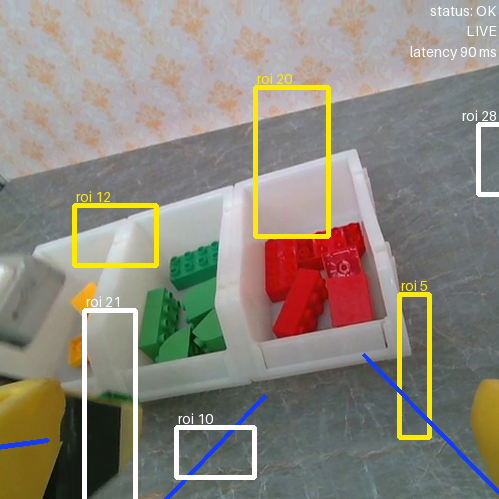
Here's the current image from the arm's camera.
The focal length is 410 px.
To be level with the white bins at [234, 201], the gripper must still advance 290 mm.
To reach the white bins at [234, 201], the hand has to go left.
